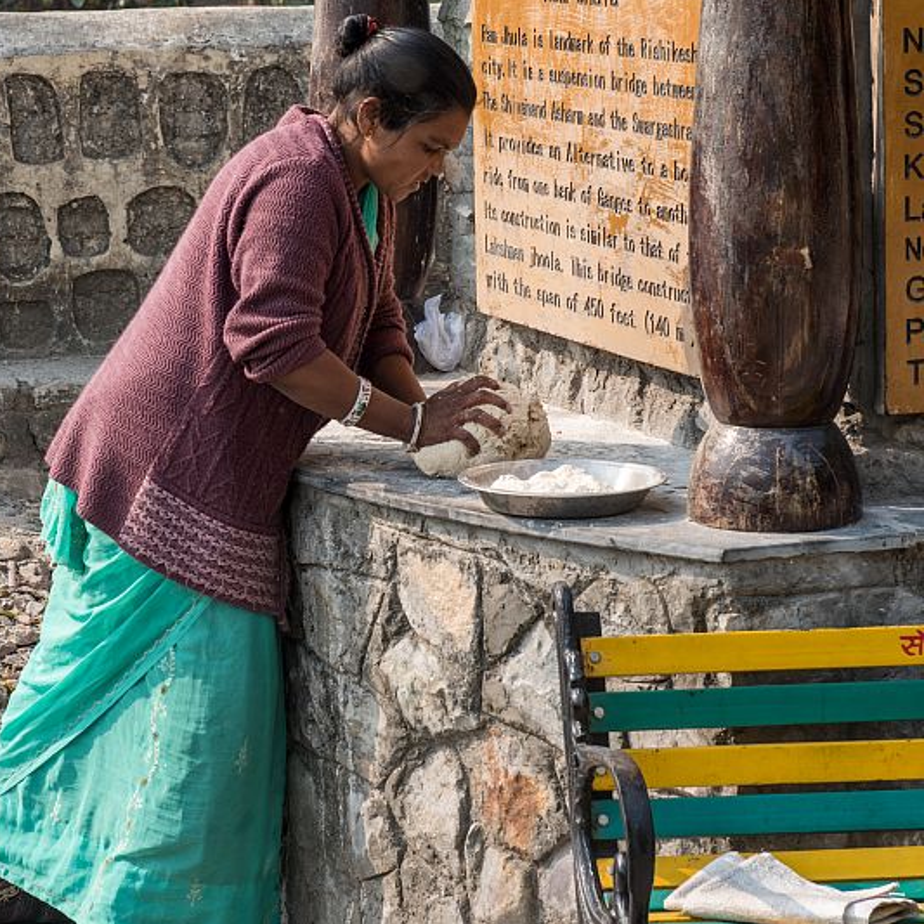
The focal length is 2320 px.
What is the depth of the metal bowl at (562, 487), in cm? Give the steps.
Edge pixels: (461, 483), (665, 479)
Actual size ≈ 31.7 cm
Size in pixels = √((665 - 461)² + (483 - 479)²) = 204 px
Distance = focal length × actual size / size in pixels = 2320 × 31.7 / 204 = 360.5 cm
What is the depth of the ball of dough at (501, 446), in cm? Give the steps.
Edge pixels: (428, 477), (534, 395)
Actual size ≈ 22.6 cm
Size in pixels = √((534 - 428)² + (477 - 395)²) = 134 px
Distance = focal length × actual size / size in pixels = 2320 × 22.6 / 134 = 391.3 cm
